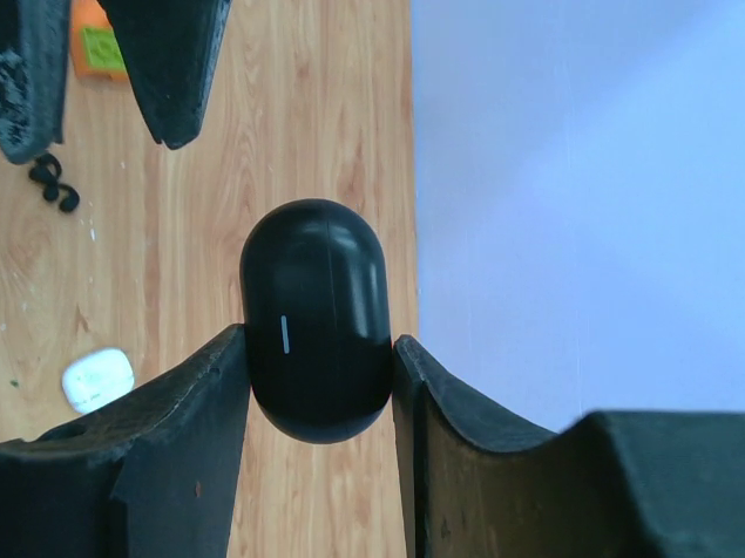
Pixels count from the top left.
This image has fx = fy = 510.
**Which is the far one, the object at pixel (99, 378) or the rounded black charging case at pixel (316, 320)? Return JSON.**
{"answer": "object at pixel (99, 378)"}

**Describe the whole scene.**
Dark gripper fingers hold a glossy, rounded object above a wood-grain surface. A small white item, a small dark curled item and an orange object with a green patch lie on the left. A large plain, pale blue area fills the right side.

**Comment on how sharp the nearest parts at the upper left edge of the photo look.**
The dark parts at the upper left edge look soft and slightly blurred.

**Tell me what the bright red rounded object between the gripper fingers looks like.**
It's black, not red; it's smooth, glossy and rounded.

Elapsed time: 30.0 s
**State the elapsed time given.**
30.0 s

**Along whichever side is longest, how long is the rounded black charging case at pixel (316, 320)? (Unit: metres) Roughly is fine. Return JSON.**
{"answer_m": 0.06}

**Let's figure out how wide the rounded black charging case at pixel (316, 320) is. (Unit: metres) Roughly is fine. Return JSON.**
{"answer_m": 0.04}

